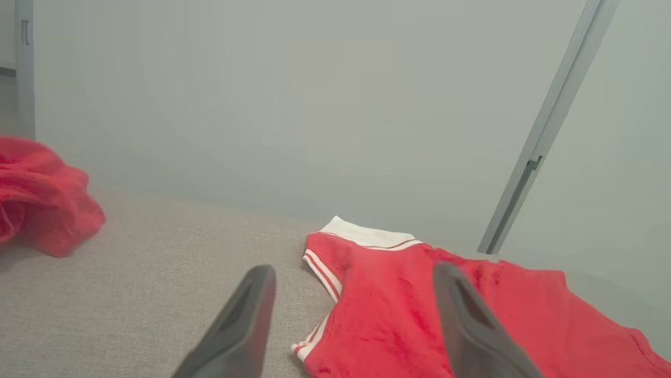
Say whether the garment @ (571, 375) is located less than 50cm from the camera that shot this. (yes/no) yes
Which is the more distant of the point at (664, 116) and the point at (102, 324)? Answer in a sentence. Between the point at (664, 116) and the point at (102, 324), the object deeper in the scene is the point at (664, 116).
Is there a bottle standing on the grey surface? No, there isn't one.
Estimate how far from the lens the point at (86, 167) is. Round it. Tell me briefly. Measured from the camera, the point at (86, 167) is 77cm away.
Find the real distance, not the image one, between the point at (102, 324) and the garment @ (571, 375). Round it. Answer in a sentence. The garment @ (571, 375) lies at a distance from the point at (102, 324) of about 38cm.
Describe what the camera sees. A red piece of clothing with white striped trim lies on a grey fabric-like surface, and another bunched-up red cloth sits at the left edge. Pale panels with metallic strips stand behind them. Two dark, blurry gripper fingers reach in from the bottom.
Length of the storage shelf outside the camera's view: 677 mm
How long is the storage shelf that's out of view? 677 mm
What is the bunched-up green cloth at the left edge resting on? The cloth is red, not green; it rests on a grey surface.
